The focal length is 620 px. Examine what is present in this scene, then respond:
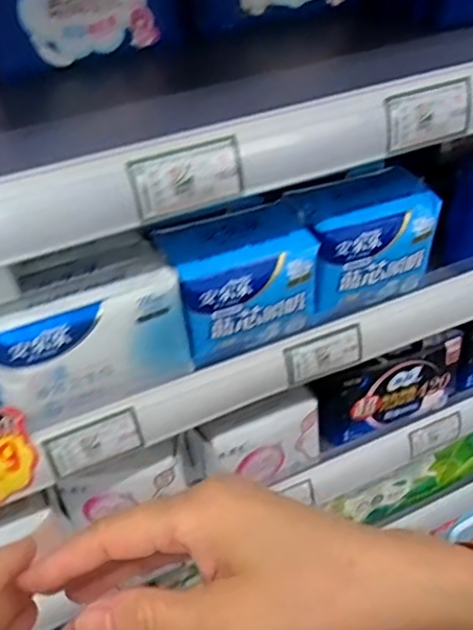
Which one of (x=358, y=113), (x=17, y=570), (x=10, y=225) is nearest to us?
(x=17, y=570)

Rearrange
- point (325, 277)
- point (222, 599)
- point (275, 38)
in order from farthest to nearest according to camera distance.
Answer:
point (275, 38) > point (325, 277) > point (222, 599)

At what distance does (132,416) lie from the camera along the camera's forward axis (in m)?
0.439

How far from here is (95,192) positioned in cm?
33.3

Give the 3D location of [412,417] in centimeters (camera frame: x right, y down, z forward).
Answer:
(18.0, 10.5, 62.7)

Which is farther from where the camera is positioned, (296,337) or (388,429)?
(388,429)

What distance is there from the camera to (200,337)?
0.435 m

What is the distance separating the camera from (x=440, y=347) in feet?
1.924

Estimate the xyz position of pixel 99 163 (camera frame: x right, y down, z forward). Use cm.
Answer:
(-7.1, -7.9, 32.7)

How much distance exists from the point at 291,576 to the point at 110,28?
40.0cm

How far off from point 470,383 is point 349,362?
0.738 ft

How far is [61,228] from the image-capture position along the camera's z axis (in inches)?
13.21

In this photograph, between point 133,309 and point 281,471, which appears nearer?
point 133,309

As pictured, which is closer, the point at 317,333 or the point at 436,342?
the point at 317,333

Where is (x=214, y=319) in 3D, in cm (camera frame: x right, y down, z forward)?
(-1.5, 0.3, 42.1)

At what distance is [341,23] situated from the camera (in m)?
0.522

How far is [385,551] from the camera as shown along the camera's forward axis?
0.228 metres

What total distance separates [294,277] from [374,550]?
230 millimetres

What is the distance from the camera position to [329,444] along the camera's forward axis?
61.6 cm

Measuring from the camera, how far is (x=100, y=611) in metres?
0.227

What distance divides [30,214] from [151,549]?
0.609 ft

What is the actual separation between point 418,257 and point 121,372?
0.241 m

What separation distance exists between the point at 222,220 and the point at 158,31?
0.499 feet
